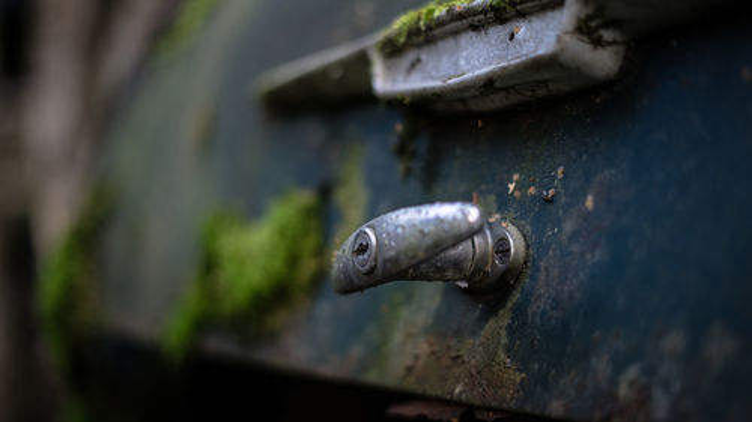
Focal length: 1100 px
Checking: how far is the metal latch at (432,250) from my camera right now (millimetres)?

421 mm

